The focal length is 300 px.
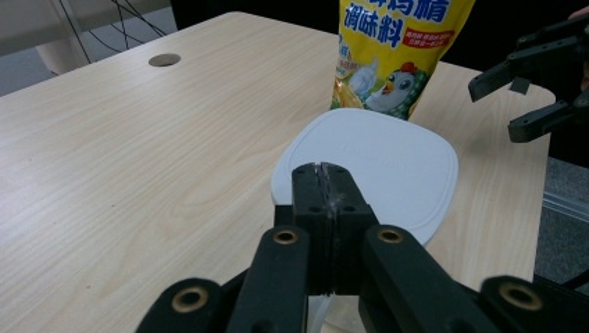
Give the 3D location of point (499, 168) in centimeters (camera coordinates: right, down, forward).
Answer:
(20.5, 0.2, 30.0)

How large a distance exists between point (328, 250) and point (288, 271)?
0.023 metres

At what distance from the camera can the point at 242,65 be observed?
455mm

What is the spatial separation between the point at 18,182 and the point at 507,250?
427 millimetres

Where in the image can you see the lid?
(389, 158)

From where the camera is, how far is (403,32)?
240 millimetres

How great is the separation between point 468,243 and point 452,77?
0.296m

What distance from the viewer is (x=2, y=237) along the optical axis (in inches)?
9.21

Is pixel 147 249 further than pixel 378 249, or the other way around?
pixel 147 249

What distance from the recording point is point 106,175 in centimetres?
28.5

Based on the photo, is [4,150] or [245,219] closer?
[245,219]

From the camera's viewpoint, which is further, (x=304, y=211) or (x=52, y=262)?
(x=52, y=262)

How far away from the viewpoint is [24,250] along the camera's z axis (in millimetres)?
227

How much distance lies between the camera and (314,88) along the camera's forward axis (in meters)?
0.411

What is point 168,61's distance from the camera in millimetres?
464

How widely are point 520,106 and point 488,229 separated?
0.231m

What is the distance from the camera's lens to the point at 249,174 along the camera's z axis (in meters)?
0.291

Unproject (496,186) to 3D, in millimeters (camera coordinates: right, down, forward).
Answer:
(191, 19, 283)
